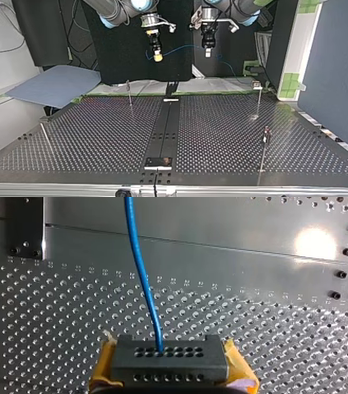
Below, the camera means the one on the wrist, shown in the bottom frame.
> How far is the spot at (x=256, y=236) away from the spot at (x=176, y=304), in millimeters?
145 millimeters
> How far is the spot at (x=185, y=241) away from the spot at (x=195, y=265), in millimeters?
35 millimeters
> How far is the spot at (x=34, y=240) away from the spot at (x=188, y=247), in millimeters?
218 millimeters
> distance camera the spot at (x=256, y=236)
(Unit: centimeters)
43.8 centimeters
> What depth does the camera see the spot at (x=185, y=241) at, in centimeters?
44.6 centimeters
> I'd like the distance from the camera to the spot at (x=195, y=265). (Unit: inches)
17.8 inches
